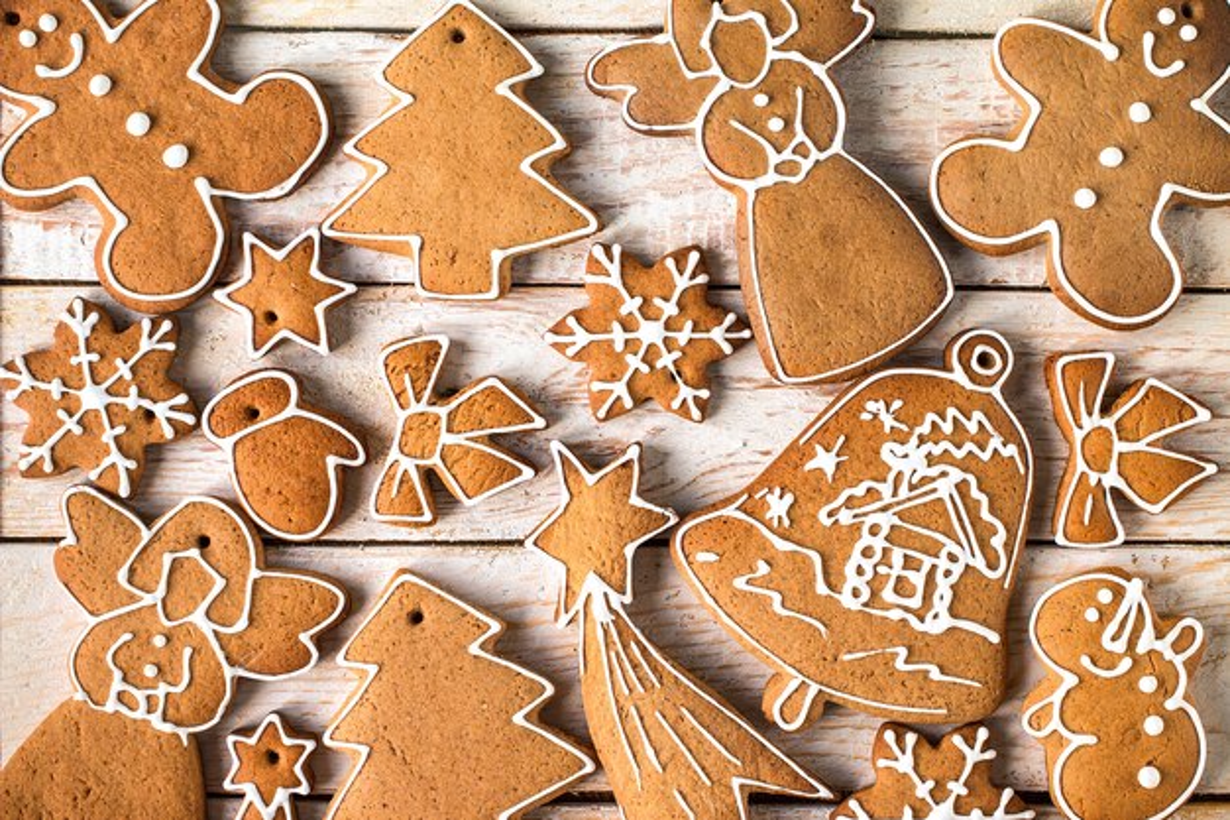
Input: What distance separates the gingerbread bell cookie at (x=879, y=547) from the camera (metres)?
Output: Approximately 0.483 m
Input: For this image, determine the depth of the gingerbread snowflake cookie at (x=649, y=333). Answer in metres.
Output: Approximately 0.483 m
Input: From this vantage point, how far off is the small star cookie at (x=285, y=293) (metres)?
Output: Approximately 0.485 m
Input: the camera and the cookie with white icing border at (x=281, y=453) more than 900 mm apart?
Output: No
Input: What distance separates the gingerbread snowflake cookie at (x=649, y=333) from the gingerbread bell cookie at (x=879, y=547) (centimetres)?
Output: Approximately 8.8 cm
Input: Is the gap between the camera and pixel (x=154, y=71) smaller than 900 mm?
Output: Yes
